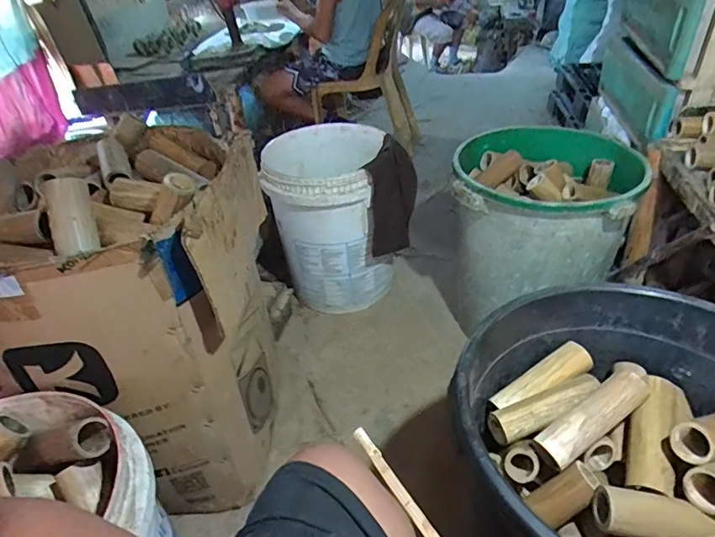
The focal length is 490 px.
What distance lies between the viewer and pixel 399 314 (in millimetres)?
1555

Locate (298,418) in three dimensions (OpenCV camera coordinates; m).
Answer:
(-0.157, 0.398, 1.284)

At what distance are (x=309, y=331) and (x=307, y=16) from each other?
1797 mm

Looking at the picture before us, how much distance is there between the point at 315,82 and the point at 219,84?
19.86 inches

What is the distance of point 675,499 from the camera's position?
618mm

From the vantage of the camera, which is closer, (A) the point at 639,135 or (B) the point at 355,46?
(A) the point at 639,135

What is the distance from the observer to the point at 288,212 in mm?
1400

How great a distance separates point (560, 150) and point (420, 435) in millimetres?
883

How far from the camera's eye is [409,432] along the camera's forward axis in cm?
119.8

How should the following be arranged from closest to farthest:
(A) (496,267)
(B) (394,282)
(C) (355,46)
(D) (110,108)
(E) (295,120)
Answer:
(A) (496,267), (B) (394,282), (D) (110,108), (C) (355,46), (E) (295,120)

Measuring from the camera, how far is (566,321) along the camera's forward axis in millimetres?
824

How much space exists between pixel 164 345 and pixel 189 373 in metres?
0.078

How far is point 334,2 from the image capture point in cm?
212.1

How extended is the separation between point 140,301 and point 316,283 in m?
0.794

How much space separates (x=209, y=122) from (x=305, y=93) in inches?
23.02

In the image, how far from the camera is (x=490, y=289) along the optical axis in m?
1.283

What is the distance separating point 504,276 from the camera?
1.229 meters

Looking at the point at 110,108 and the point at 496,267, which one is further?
the point at 110,108

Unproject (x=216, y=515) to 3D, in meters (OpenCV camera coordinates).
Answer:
(-0.324, 0.568, 1.116)

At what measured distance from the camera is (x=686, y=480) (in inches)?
24.25

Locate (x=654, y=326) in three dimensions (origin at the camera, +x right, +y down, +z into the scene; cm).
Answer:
(48.1, 9.3, 78.5)

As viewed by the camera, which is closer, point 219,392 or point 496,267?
point 219,392

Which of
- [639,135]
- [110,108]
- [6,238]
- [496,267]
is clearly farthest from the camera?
[110,108]
